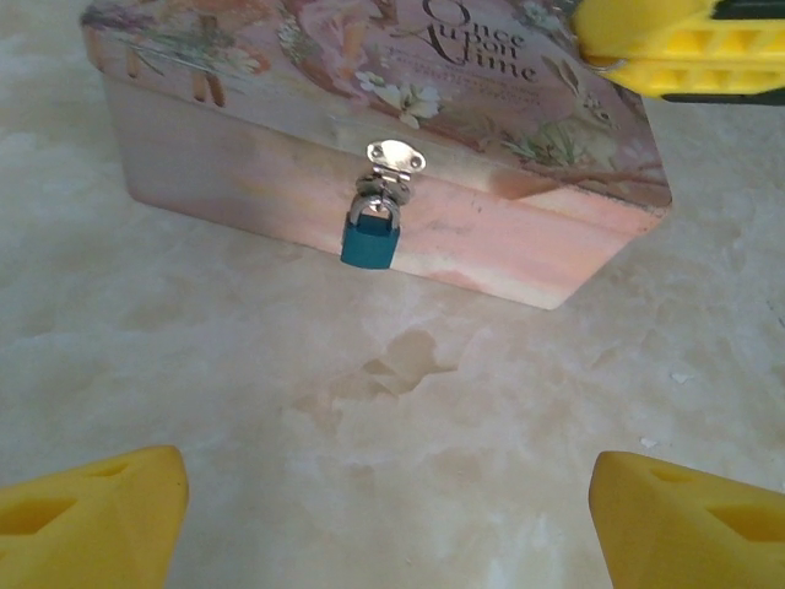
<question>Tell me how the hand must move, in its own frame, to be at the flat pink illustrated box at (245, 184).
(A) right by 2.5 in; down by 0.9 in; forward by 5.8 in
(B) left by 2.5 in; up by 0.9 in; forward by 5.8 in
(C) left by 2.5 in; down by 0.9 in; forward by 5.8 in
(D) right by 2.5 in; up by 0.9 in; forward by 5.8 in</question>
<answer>B</answer>
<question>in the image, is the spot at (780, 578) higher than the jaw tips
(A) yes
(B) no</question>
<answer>B</answer>
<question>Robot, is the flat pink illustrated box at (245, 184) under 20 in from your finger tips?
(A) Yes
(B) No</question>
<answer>A</answer>
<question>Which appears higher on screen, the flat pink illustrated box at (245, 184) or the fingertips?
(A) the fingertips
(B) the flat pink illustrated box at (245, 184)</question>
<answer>B</answer>
